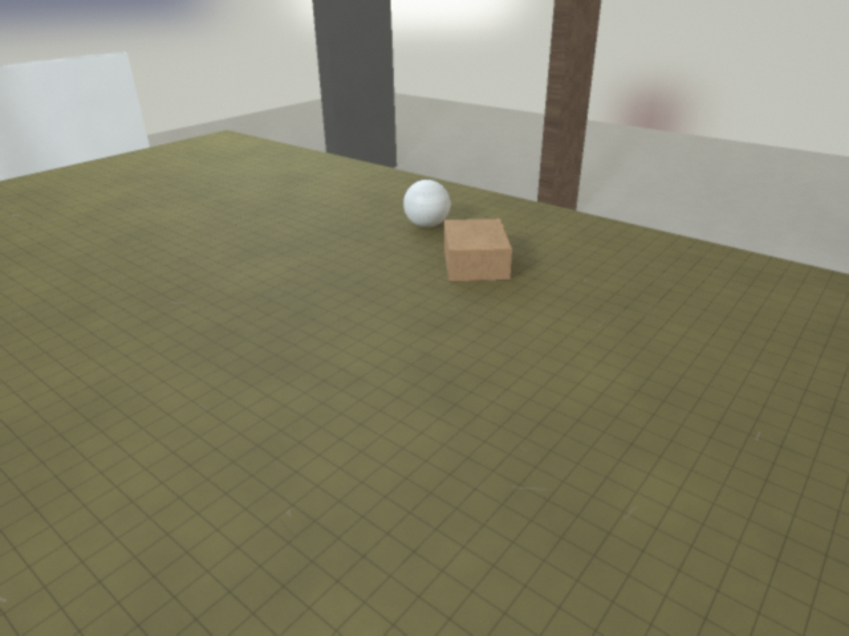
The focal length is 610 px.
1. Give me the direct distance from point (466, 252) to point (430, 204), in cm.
approx. 10.0 centimeters
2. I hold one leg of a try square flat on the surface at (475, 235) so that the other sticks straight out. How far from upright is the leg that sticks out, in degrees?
approx. 0 degrees
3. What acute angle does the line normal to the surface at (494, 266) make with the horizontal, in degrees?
approx. 0 degrees
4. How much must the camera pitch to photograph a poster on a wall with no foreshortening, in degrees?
approx. 30 degrees
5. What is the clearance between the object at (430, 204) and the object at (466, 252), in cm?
approx. 3.6 centimeters
